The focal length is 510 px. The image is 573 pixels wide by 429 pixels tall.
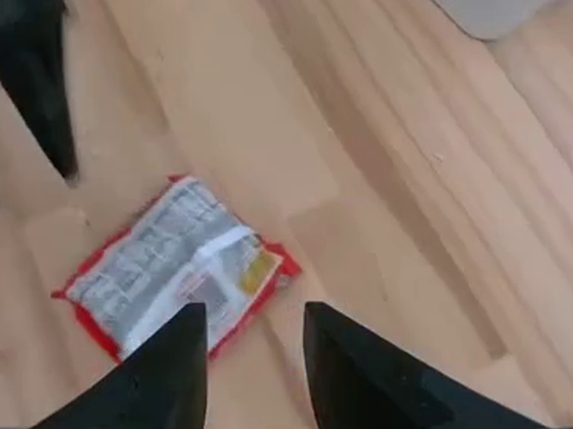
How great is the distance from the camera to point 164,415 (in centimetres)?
5.8

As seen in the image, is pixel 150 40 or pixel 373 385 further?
pixel 150 40

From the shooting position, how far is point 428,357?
36.7cm

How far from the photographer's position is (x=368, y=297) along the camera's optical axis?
373 millimetres

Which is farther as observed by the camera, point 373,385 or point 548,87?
point 548,87

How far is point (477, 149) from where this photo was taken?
0.416 metres

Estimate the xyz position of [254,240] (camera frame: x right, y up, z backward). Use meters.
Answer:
(-0.024, -0.019, -0.375)

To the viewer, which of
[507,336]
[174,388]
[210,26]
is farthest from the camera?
[210,26]

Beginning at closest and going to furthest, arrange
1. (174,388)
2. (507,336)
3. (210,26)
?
(174,388) < (507,336) < (210,26)

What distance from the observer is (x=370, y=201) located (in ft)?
1.294

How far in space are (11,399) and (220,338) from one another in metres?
0.151

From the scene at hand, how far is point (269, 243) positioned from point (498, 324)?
17.0 centimetres

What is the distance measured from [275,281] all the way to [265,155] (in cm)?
9.8

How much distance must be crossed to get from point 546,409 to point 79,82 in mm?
418

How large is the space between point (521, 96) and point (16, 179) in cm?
40.0

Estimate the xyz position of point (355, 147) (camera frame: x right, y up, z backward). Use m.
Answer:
(0.051, 0.051, -0.406)

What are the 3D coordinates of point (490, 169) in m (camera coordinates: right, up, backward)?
(0.151, 0.033, -0.413)

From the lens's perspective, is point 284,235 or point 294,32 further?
point 294,32

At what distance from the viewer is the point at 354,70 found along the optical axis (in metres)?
0.424

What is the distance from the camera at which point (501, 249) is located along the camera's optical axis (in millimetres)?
395

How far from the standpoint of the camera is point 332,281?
0.374 m

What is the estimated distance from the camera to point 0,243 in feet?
1.159

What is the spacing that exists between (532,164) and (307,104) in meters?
0.176
